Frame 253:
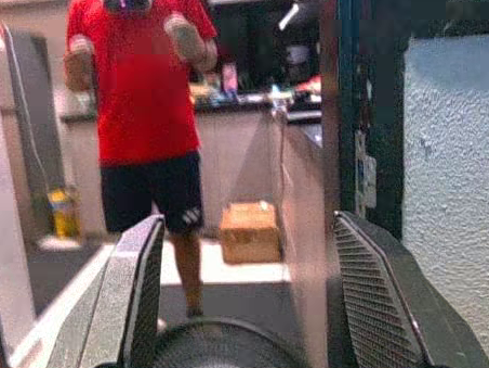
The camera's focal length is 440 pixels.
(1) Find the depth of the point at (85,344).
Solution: 0.069 metres
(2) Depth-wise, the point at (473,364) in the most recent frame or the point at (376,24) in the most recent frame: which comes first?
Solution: the point at (473,364) in the most recent frame
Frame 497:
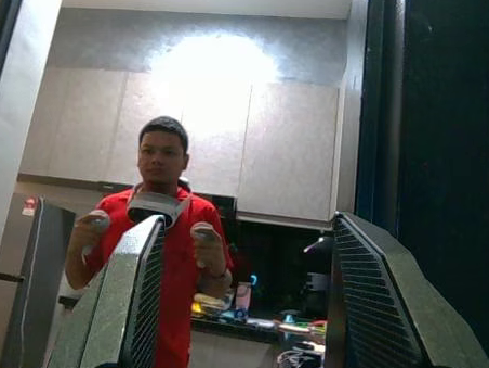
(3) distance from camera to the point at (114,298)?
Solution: 0.078 metres
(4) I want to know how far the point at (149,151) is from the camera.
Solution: 1.282 metres
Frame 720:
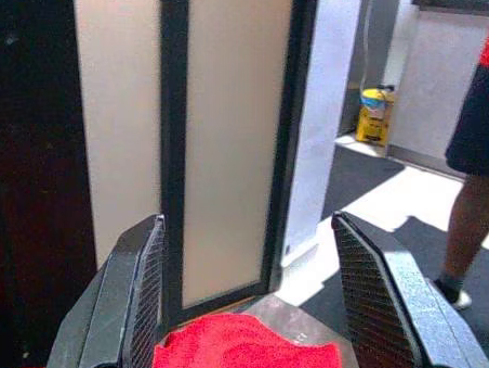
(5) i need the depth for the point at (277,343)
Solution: 0.313 metres
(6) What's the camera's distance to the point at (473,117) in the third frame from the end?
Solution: 0.302 metres
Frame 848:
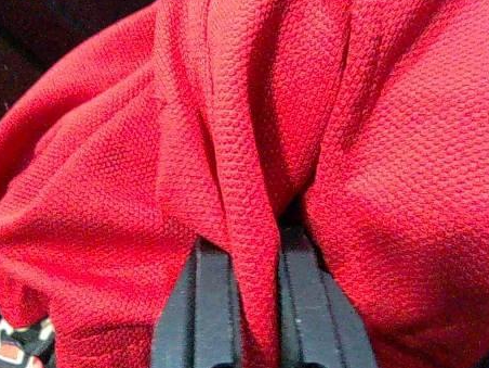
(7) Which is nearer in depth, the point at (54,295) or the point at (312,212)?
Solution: the point at (312,212)
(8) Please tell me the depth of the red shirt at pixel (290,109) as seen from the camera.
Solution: 0.083 metres
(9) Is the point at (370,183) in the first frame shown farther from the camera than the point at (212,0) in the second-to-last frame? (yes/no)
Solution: no
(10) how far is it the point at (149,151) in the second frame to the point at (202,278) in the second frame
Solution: 0.403 metres
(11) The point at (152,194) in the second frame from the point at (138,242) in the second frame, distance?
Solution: 1.203 metres
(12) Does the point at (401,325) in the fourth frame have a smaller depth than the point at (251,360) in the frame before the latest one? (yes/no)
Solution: yes
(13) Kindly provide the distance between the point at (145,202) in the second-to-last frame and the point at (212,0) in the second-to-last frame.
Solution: 0.417 metres
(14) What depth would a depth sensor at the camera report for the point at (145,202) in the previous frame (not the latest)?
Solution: 0.892 metres
